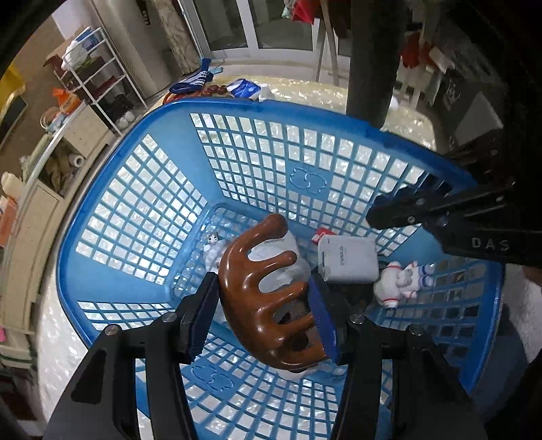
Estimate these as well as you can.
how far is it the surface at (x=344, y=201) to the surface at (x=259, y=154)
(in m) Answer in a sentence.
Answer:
The 3D distance between the surface at (x=344, y=201) and the surface at (x=259, y=154) comes to 0.075 metres.
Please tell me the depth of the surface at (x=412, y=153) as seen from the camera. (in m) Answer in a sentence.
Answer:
The range from the camera to the surface at (x=412, y=153) is 0.085 metres.
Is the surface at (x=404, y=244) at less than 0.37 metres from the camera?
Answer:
yep
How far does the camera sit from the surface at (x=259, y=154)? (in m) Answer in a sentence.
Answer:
The surface at (x=259, y=154) has a depth from the camera of 0.150 metres.
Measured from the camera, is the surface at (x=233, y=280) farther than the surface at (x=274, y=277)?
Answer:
nope
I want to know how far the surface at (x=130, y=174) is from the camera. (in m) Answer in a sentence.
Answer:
The camera is separated from the surface at (x=130, y=174) by 0.133 metres.
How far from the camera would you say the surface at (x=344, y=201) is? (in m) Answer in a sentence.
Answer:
From the lens, the surface at (x=344, y=201) is about 0.153 metres away.
